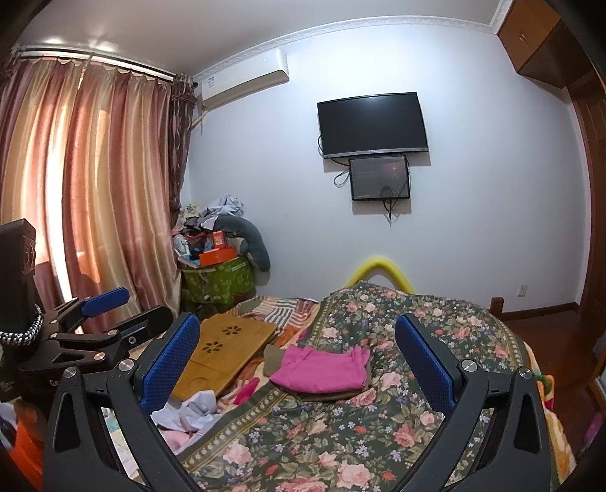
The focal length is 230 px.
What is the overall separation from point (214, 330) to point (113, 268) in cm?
101.3

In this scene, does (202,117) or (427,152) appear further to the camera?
(202,117)

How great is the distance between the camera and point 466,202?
129.0cm

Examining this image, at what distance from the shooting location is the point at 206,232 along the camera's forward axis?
6.103ft

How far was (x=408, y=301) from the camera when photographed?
84.8cm

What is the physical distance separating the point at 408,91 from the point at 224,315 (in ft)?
6.17

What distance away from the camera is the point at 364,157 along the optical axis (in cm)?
145.2

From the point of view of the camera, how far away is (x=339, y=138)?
1.48 metres

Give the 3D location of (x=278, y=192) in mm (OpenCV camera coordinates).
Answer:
(-138, -464, 1812)

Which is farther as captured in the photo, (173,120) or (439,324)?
(173,120)

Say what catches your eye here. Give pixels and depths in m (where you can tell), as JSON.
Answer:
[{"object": "bamboo lap tray", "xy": [227, 351], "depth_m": 0.775}, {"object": "pink pants", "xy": [322, 368], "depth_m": 0.575}, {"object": "curtain", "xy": [94, 208]}]

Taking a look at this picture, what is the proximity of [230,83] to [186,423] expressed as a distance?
2.26 m

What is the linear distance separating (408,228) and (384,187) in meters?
0.34

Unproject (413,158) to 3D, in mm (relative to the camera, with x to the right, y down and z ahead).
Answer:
(809, -637, 1381)

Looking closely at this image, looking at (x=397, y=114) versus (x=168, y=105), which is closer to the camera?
(x=397, y=114)

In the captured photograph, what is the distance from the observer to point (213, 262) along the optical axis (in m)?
1.60

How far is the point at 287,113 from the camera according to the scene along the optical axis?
164.6cm

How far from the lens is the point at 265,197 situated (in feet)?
6.12
